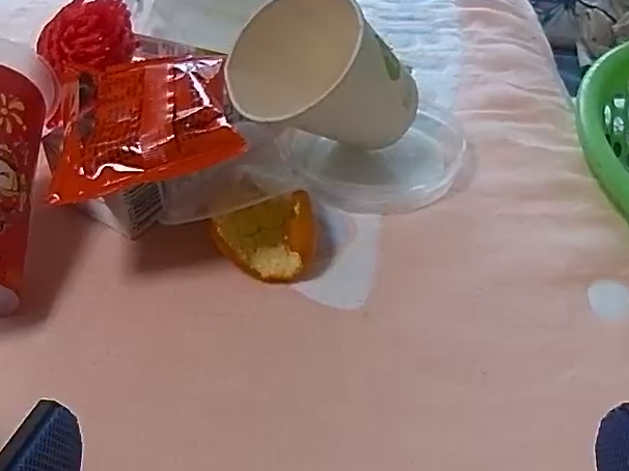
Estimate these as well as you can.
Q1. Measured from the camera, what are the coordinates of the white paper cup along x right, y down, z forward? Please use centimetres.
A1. -0.6, -7.5, 29.3

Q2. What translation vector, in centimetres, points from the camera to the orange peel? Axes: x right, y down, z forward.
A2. -3.1, 0.3, 27.9

